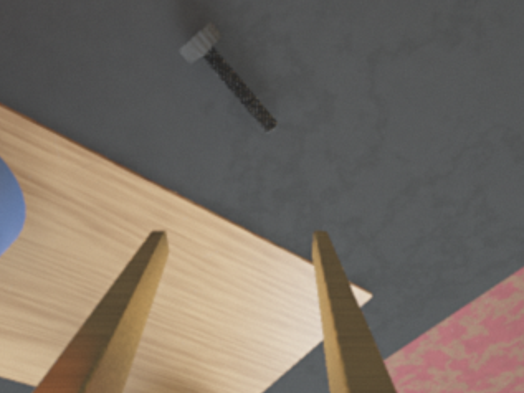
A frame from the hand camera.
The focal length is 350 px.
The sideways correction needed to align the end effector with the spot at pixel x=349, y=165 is 5 cm right.
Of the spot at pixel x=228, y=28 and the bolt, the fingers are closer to the bolt.
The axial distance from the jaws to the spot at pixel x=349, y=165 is 8 cm.
